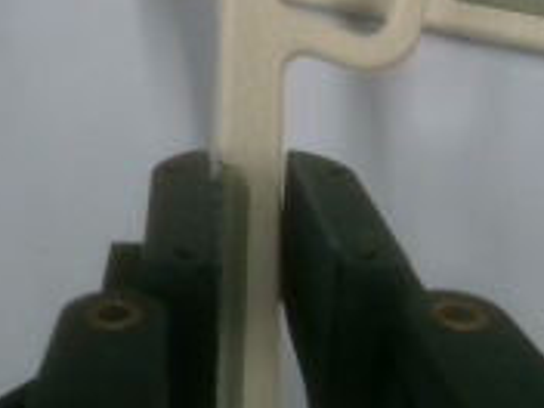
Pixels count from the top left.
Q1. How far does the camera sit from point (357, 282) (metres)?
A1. 0.072m.

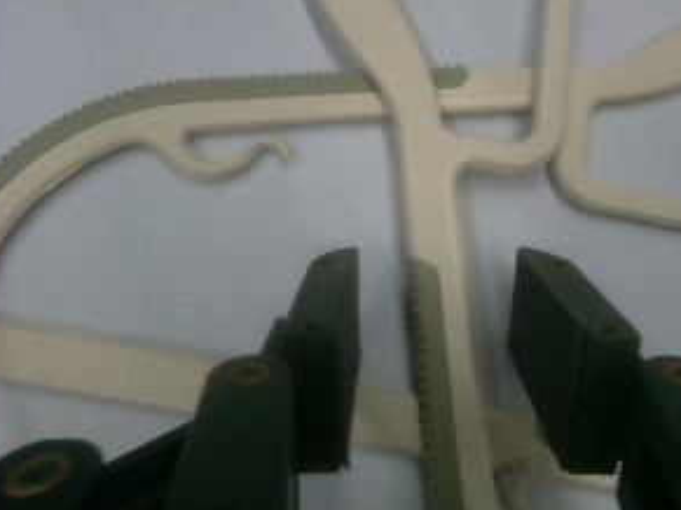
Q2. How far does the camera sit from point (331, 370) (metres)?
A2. 0.069m.

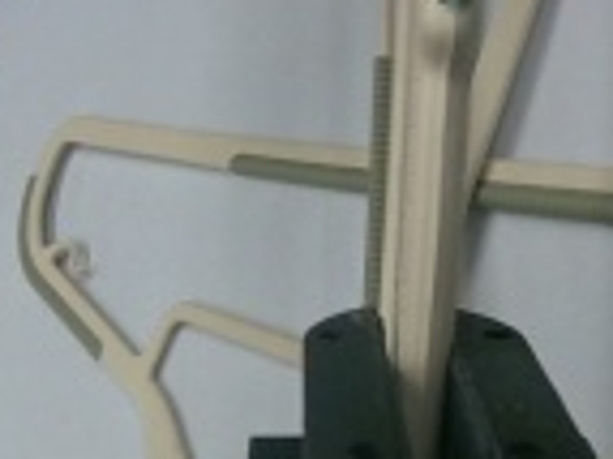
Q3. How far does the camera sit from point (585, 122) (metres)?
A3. 0.215m.

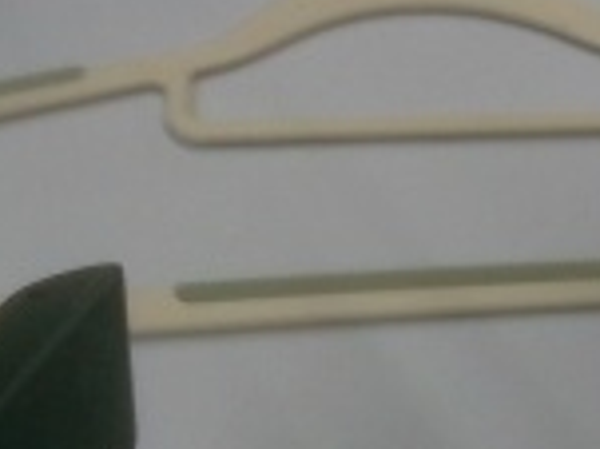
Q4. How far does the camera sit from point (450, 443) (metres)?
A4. 0.189m.

